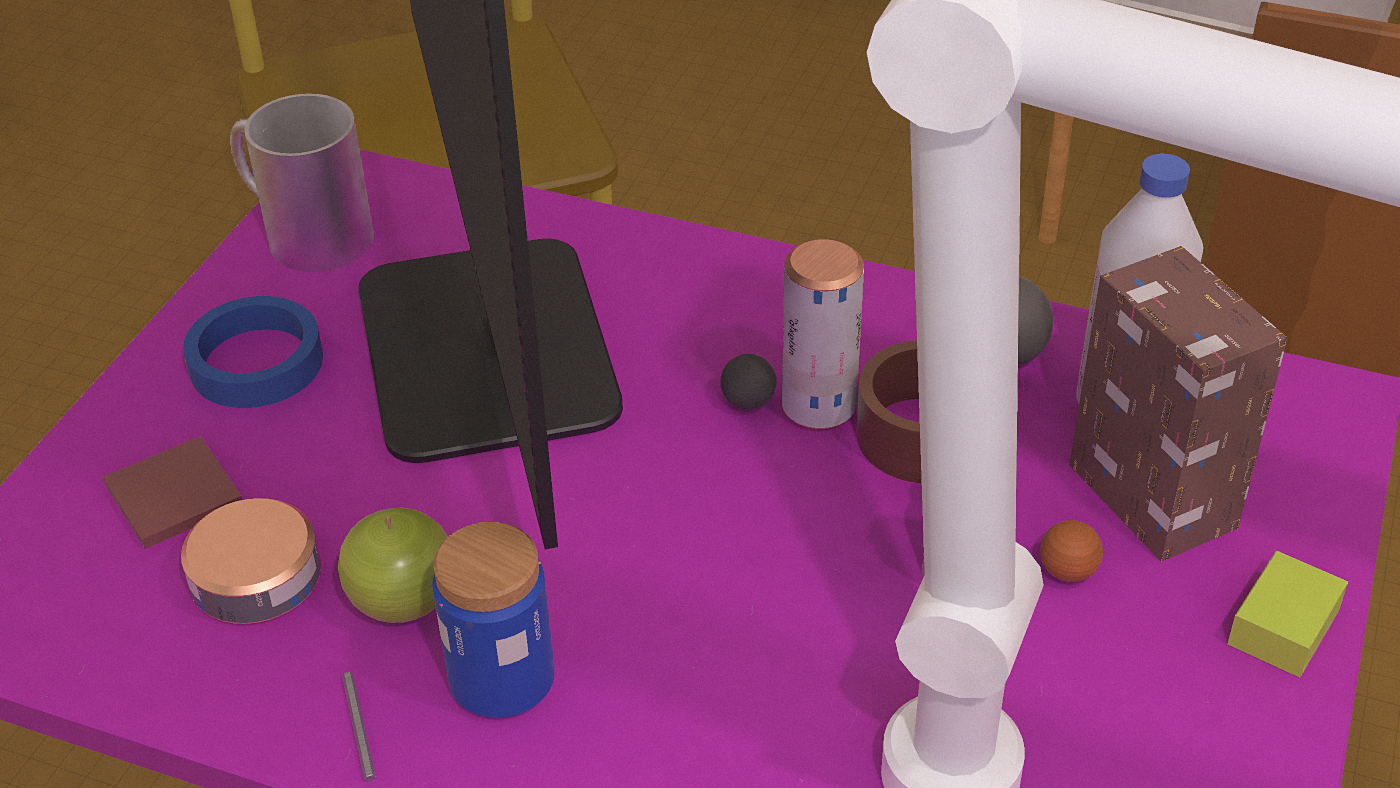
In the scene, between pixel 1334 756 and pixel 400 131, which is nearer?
pixel 1334 756

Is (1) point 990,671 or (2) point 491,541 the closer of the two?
(1) point 990,671

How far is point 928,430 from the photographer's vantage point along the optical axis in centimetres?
90.0

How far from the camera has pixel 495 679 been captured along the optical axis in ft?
3.636

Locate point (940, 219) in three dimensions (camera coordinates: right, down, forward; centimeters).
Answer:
(10.4, -7.5, 81.1)

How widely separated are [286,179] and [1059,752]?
70.4 centimetres

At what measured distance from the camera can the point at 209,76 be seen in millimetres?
3392

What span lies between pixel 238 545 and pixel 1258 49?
73.5 cm

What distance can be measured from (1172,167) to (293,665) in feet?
2.103

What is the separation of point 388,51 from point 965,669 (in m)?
1.817

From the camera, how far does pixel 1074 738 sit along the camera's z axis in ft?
3.680

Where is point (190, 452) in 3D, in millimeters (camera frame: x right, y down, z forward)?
(-354, 41, 1302)

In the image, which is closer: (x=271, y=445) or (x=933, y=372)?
(x=933, y=372)

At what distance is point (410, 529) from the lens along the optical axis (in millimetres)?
1166

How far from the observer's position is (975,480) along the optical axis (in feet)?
2.975

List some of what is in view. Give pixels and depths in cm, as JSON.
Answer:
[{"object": "can", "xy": [251, 560], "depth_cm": 119.1}]

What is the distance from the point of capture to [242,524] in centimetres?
121.5

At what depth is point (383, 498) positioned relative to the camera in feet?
4.196
